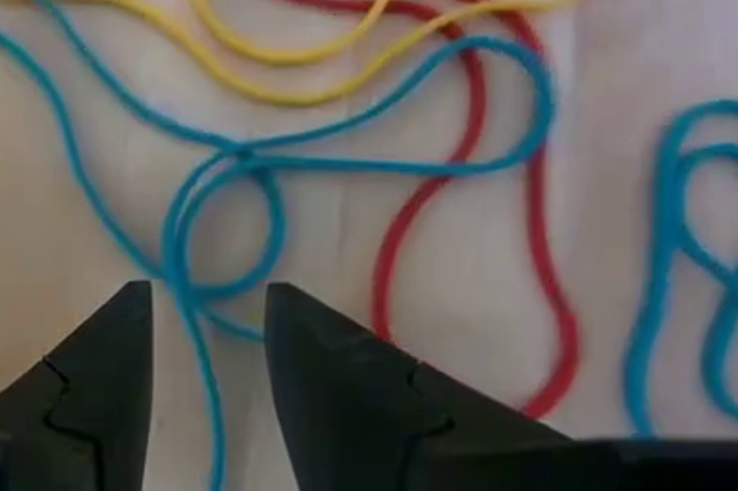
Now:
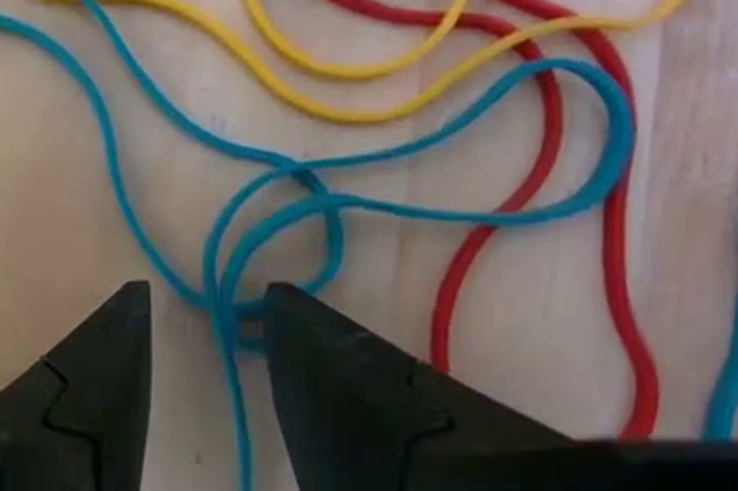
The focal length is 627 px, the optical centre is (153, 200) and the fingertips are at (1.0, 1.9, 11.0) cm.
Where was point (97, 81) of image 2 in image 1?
[52, 74]
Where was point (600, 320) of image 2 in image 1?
[525, 279]
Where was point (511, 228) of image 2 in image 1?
[441, 198]
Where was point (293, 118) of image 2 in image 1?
[236, 103]
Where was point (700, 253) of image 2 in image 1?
[616, 211]
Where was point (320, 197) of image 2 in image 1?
[264, 176]
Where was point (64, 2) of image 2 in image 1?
[19, 1]
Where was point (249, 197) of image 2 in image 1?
[200, 178]
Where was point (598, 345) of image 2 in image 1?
[524, 302]
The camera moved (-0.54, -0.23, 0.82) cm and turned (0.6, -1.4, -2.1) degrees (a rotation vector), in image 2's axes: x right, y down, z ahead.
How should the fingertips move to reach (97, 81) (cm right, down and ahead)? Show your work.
Match in image 1: (52, 74)
Lens distortion: small
With the camera's turn undone = (52, 74) rotated by (-0.6, 1.4, 2.1) degrees = (72, 78)
Disparity in x = 72 - 97 = -25 px
Pixels from centre = 72 - 153 = -81 px
Depth = (focal length * move right - pixels from centre * move ahead) / disparity = (627 * (-0.54) - (-81) * 0.82) / (-25) = (-338.58 - (-66.42)) / (-25) = -272.16 / (-25) = 10.9 cm
Right of the camera = (x - centre x) * depth / focal length = (97 - 153) * 10.9 / 627 = -1.0 cm
Down from the camera = (y - centre y) * depth / focal length = (81 - 200) * 10.9 / 627 = -2.1 cm
Offset = (right, down, depth) - fingertips = (-1.0, -2.1, 10.9) - (1.0, 1.9, 11.0) = (-2.0, -4.0, -0.1) cm
If I closed now, would that point be between the fingertips? no
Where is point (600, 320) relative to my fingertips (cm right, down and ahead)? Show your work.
Match in image 1: (525, 279)
Lens distortion: small
With the camera's turn undone = (525, 279) rotated by (-0.6, 1.4, 2.1) degrees = (543, 301)
Disparity in x = 543 - 600 = -57 px
Pixels from centre = 543 - 153 = 390 px
Depth = (focal length * move right - pixels from centre * move ahead) / disparity = (627 * (-0.54) - 390 * 0.82) / (-57) = (-338.58 - 319.8) / (-57) = -658.38 / (-57) = 11.6 cm
Right of the camera = (x - centre x) * depth / focal length = (600 - 153) * 11.6 / 627 = 8.3 cm
Down from the camera = (y - centre y) * depth / focal length = (320 - 200) * 11.6 / 627 = 2.2 cm
Offset = (right, down, depth) - fingertips = (8.3, 2.2, 11.6) - (1.0, 1.9, 11.0) = (7.3, 0.3, 0.6) cm
If I closed now, would that point be between the fingertips? no
